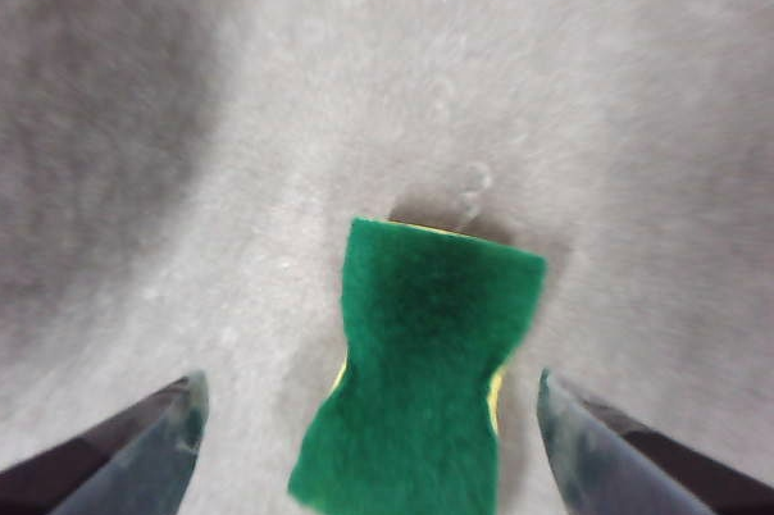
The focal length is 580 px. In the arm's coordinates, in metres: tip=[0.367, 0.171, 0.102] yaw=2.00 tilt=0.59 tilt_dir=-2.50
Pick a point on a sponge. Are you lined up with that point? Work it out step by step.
Sponge: at (399, 455)
Where the gripper would land: (396, 388)
Error right in the picture: about 0.000 m
Error up in the picture: about -0.021 m
Picture right, in the arm's axes = (cos(yaw), sin(yaw)) = (cos(2.00), sin(2.00)) = (-0.416, 0.909)
Picture up, in the arm's axes = (-sin(yaw), cos(yaw)) = (-0.909, -0.416)
Move = error right * picture right + error up * picture up = 0.000 * (-0.416, 0.909) + (-0.021) * (-0.909, -0.416) = (0.019, 0.009) m
New position = tip + move = (0.367, 0.171) + (0.019, 0.009) = (0.386, 0.180) m
Length of the move = sqrt(0.019^2 + 0.009^2) = 0.021 m
Lined up (within 0.02 m)? 0.021 >= 0.02, so no
